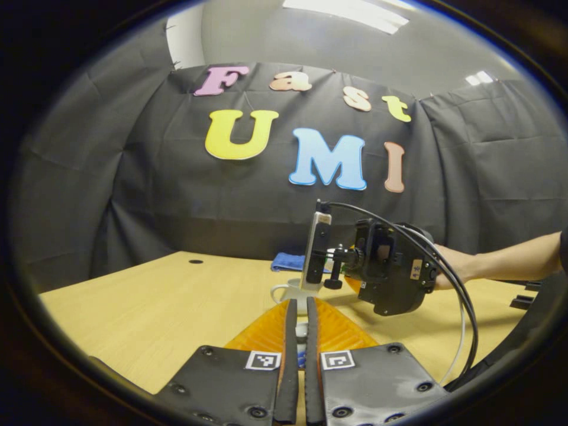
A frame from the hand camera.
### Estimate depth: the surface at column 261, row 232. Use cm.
Around 86.0 cm.

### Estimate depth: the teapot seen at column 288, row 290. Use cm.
Around 36.4 cm.

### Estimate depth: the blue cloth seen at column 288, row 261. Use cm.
Around 74.4 cm.

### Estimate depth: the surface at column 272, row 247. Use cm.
Around 86.8 cm.

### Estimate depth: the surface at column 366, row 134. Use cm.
Around 90.8 cm.

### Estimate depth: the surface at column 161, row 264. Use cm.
Around 60.1 cm.

